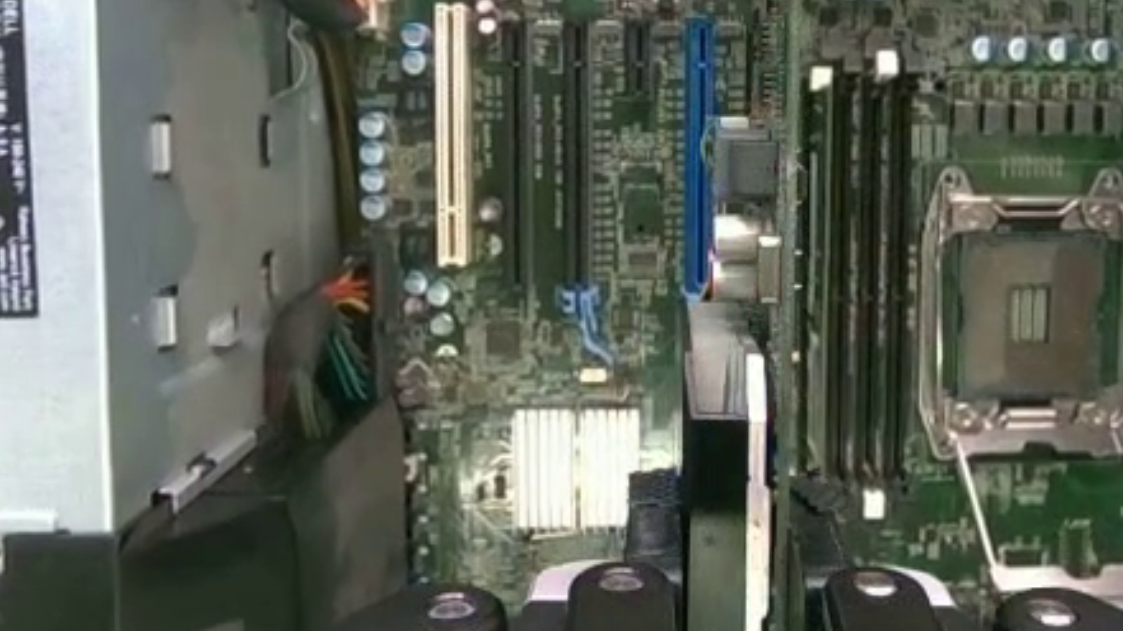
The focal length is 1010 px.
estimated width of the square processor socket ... 5.6 cm
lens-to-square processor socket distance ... 34.9 cm
